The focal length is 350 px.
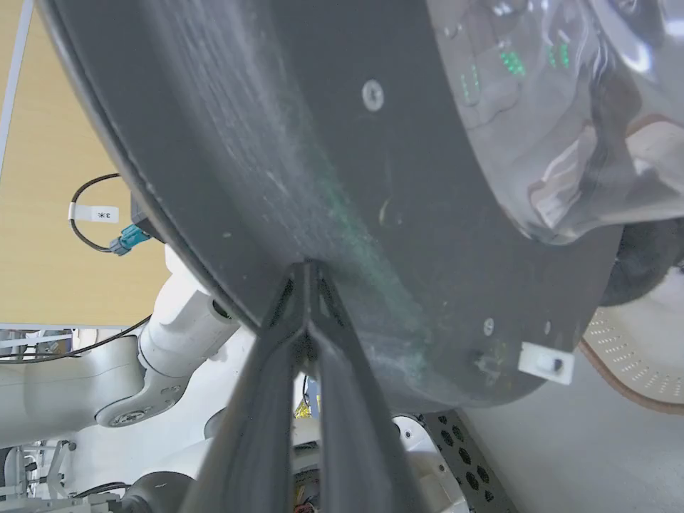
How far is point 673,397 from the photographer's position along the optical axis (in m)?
0.47

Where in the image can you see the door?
[308,142]

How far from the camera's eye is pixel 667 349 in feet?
1.56

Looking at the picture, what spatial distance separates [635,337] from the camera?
1.650ft

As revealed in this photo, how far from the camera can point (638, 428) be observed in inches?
19.62

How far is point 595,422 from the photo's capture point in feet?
1.68

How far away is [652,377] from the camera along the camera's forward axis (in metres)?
0.47

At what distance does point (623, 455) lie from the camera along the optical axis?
496 mm
